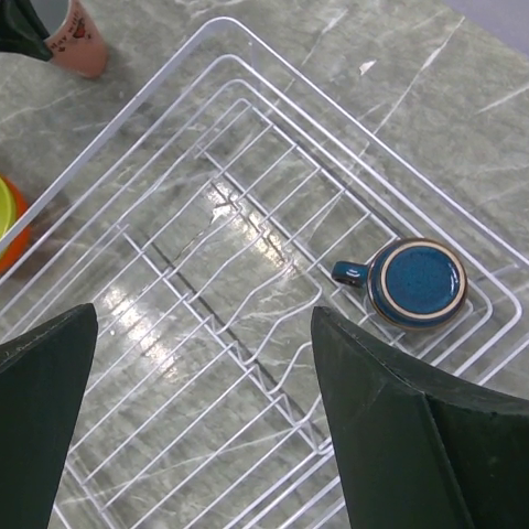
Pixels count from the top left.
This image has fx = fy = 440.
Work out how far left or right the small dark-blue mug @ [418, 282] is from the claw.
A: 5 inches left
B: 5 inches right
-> B: 5 inches right
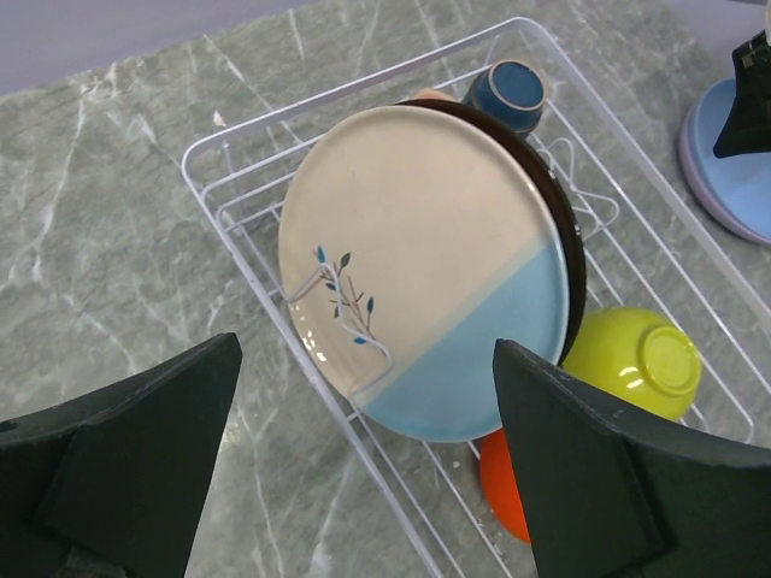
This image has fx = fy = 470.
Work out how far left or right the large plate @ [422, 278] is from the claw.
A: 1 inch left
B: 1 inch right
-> B: 1 inch right
